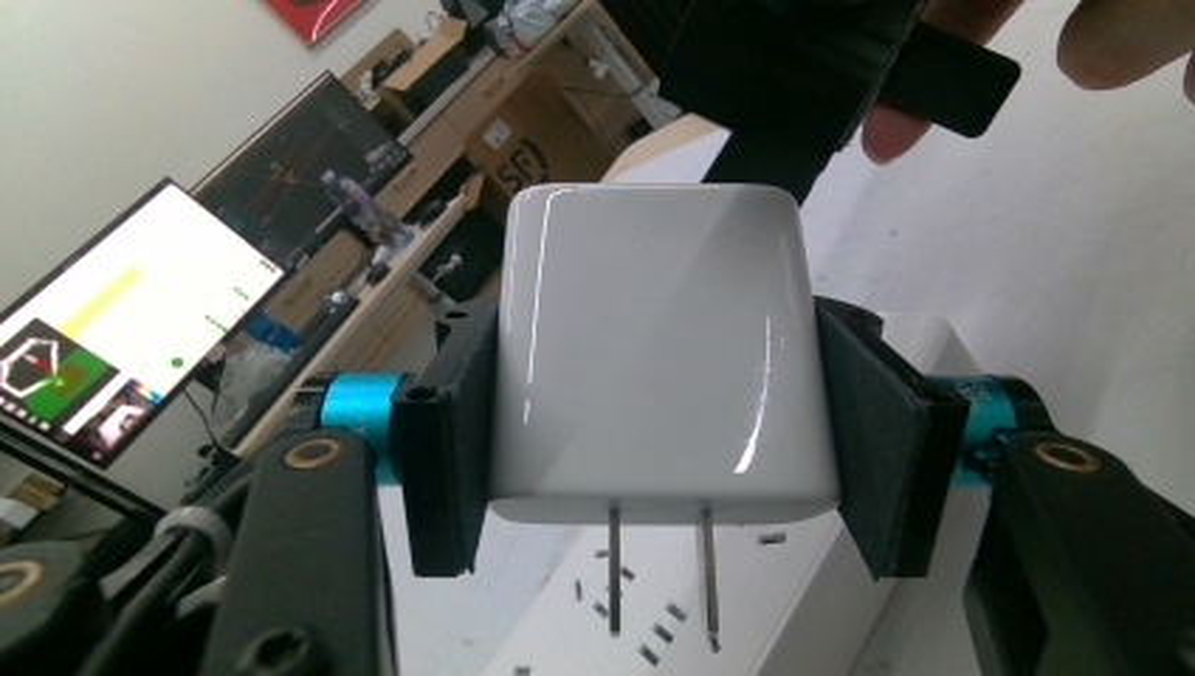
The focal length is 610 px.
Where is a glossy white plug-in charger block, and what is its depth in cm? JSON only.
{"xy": [660, 421], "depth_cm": 7.6}
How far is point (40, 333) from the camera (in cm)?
132.4
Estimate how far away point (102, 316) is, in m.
1.387
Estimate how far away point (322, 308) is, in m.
1.670
